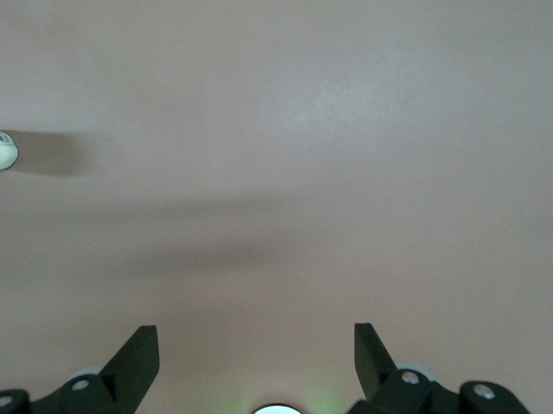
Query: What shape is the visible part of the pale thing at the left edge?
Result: rounded
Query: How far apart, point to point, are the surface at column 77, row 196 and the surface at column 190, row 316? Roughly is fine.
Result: 0.32 m
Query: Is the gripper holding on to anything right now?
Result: No, the gripper isn't holding anything.
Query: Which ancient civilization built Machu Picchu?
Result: the Inca
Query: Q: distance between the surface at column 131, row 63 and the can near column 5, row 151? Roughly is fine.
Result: 0.28 m
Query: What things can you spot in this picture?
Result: gripper fingers, a plain surface, two pale objects partly in view
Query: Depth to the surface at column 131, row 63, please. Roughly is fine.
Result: 0.59 m
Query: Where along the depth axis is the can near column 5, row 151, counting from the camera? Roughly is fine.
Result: 0.60 m
